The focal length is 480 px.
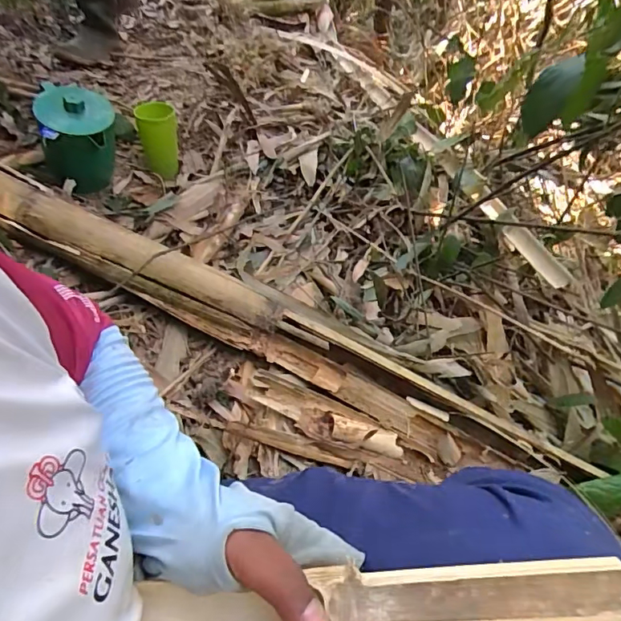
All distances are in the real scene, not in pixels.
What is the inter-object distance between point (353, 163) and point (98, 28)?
3.489 feet

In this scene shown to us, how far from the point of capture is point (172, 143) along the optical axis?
98.5cm

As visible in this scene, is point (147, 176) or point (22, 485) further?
point (147, 176)

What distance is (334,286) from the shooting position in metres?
0.837

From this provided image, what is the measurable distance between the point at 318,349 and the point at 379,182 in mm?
449

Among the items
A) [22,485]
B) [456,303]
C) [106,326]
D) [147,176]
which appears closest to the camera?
[22,485]

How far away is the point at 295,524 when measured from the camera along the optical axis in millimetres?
286

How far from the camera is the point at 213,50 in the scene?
170.1 cm

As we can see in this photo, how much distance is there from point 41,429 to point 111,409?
4.89 inches

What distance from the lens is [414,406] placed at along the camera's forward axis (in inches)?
28.50

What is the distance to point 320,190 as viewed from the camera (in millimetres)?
1041

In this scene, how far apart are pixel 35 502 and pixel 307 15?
7.834 ft

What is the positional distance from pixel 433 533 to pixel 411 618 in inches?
1.88

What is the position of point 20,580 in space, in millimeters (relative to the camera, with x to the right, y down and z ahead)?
(-119, 111, 199)

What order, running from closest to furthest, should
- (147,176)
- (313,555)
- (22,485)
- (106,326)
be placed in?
(22,485) < (313,555) < (106,326) < (147,176)

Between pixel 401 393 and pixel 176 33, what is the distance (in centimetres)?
176.4

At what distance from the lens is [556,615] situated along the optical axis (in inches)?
9.74

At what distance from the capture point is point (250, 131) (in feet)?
3.705

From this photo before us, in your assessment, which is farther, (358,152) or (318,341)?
(358,152)

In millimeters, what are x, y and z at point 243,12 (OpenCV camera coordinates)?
(-270, -1203, 1953)

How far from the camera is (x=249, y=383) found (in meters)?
0.736

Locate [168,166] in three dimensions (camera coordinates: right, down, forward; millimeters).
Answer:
(-308, -311, 1047)

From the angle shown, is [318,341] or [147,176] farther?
[147,176]
